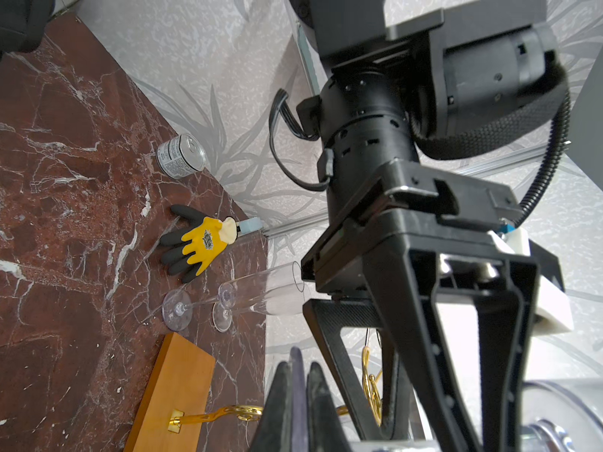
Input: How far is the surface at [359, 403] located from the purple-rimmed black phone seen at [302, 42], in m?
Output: not in the image
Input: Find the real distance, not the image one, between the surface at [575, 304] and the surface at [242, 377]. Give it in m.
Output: 0.764
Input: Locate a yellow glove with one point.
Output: [201, 242]
